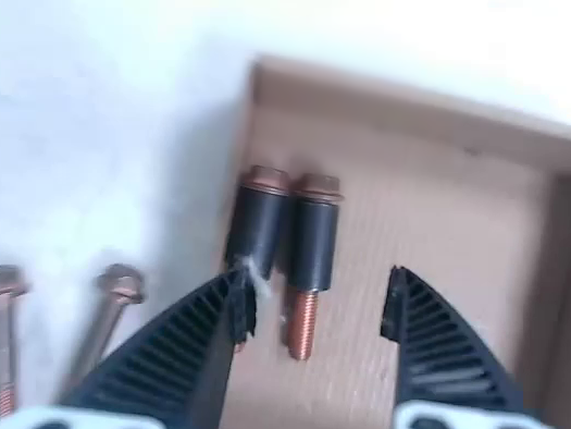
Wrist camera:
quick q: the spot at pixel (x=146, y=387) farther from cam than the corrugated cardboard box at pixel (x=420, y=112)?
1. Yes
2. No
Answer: 2.
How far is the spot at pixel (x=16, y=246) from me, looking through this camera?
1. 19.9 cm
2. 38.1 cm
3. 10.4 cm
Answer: 1.
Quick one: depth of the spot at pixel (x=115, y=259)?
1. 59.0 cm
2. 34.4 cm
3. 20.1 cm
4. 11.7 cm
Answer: 3.
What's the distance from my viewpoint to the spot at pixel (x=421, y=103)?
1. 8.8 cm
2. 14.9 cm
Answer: 2.
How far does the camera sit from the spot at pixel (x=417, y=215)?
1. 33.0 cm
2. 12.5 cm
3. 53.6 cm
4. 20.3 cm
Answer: 4.
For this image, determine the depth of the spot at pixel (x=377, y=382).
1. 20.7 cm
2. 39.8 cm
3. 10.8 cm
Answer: 1.
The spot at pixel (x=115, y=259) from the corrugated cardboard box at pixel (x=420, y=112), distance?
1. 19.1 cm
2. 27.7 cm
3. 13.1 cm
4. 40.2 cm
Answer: 3.
